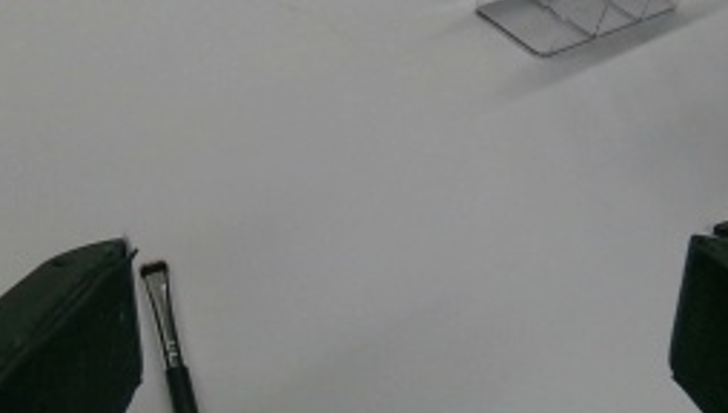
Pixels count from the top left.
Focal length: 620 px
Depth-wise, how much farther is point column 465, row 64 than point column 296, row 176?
69 mm
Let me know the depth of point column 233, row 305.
221 mm
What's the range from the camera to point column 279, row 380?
203 mm
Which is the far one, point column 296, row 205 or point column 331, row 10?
point column 331, row 10
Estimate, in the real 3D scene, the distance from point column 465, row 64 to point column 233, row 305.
191 mm
